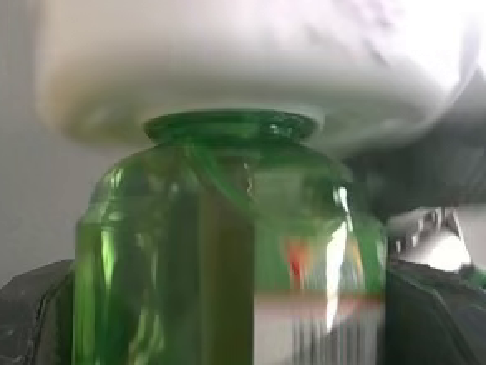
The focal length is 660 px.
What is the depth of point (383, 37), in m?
0.07
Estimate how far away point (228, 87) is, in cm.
7.1
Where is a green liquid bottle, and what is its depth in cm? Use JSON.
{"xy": [231, 244], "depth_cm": 7.5}
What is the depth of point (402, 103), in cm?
7.6
